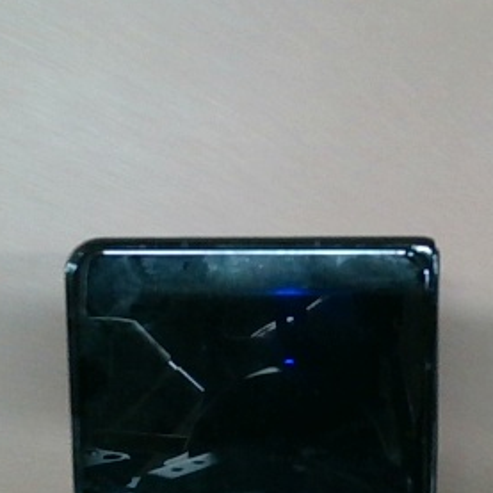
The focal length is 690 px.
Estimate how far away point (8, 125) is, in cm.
16.7
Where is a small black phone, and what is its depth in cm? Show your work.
Pixel: (255, 374)
Opposite edges: (77, 491), (433, 491)
Apparent size = 433 - 77 = 356 px
Actual size ≈ 6.8 cm
Distance from the camera = focal length * actual size / apparent size = 690 * 6.8 / 356 = 13.2 cm
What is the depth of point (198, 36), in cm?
16.9
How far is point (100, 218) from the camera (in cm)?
17.2
